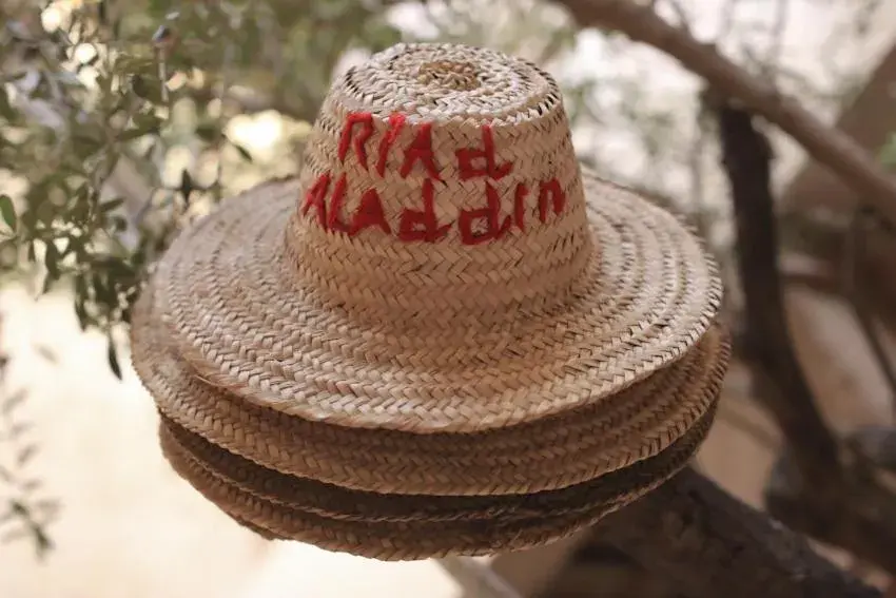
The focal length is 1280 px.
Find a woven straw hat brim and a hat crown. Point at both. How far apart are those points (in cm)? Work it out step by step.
Woven straw hat brim: at (440, 451), depth ≈ 80.4 cm
Hat crown: at (440, 190), depth ≈ 80.2 cm
Difference in the image plane ≈ 16.3 cm
Depth difference = 80.4 - 80.2 = 0.2 cm
Straight-line distance = √(difference in the image plane² + depth difference²) = √(16.3² + 0.2²) = 16.3 cm
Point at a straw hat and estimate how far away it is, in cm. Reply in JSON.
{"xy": [431, 323], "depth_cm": 82.4}
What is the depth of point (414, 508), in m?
0.810
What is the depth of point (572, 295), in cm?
87.1
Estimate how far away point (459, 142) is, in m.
0.797
